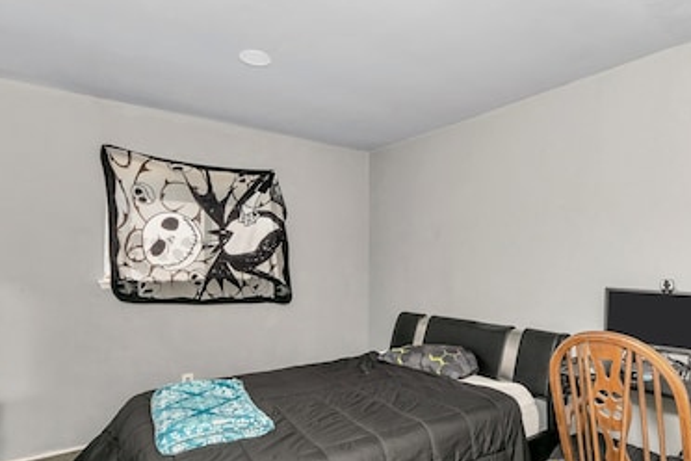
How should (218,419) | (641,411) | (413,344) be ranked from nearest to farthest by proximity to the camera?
(641,411)
(218,419)
(413,344)

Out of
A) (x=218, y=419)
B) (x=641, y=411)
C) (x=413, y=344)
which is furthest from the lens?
(x=413, y=344)

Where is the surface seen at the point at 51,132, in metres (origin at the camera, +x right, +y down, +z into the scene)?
(-1.87, -0.60, 3.33)

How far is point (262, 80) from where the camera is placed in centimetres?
303

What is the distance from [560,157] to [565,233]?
1.62ft

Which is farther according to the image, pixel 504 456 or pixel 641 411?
pixel 504 456

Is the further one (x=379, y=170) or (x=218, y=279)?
(x=379, y=170)

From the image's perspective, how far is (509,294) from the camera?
3107mm

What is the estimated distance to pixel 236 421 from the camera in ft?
6.67

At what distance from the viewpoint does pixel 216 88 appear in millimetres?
3173

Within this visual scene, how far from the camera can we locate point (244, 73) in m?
2.94

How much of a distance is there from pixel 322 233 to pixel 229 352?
1.33m

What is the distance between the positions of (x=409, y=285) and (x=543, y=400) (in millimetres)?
1714

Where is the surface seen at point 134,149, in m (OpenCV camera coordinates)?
(-1.45, -0.54, 3.55)

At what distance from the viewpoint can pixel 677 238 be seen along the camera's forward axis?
7.25 feet

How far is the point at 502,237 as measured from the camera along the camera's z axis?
3208 mm

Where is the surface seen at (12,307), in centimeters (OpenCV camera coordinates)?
(-206, 52, 313)

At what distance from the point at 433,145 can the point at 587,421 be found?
2839mm

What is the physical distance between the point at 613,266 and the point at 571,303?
0.36 meters

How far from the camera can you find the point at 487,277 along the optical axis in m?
3.28

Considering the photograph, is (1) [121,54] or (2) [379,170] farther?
(2) [379,170]

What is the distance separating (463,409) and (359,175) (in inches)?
111

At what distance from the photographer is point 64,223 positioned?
3313mm
